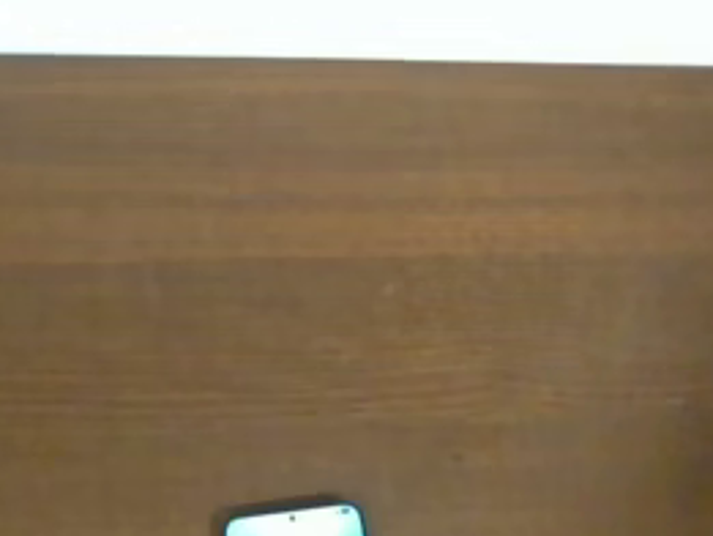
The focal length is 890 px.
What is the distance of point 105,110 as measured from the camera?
1.821 feet

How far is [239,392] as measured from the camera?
19.44 inches

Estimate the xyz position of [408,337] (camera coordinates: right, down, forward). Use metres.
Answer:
(0.029, 0.042, 0.535)

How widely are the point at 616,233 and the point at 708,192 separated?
81 mm

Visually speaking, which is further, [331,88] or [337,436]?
[331,88]

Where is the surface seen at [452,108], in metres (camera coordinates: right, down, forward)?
(0.061, -0.106, 0.619)

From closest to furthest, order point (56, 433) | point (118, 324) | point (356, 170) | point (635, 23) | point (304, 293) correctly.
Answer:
point (56, 433) → point (118, 324) → point (304, 293) → point (356, 170) → point (635, 23)

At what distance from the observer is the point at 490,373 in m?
0.54

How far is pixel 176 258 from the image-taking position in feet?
1.71

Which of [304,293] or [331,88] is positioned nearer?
[304,293]

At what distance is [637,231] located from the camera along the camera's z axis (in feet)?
2.00

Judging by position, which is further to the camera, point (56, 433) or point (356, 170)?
point (356, 170)

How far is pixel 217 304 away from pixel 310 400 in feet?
0.26

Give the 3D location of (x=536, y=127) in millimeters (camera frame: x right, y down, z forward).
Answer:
(118, -93, 628)

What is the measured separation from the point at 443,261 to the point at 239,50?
192 millimetres

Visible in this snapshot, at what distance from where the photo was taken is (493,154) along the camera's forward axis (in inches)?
24.02

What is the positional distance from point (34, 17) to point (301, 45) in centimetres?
17.3

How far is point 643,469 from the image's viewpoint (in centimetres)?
53.2

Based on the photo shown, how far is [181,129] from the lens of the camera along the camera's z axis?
1.844 ft

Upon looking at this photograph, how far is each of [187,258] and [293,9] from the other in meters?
0.17

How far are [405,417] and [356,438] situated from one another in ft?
0.11

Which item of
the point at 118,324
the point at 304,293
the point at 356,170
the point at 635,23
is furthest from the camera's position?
the point at 635,23

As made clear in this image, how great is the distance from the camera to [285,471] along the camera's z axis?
0.48 metres
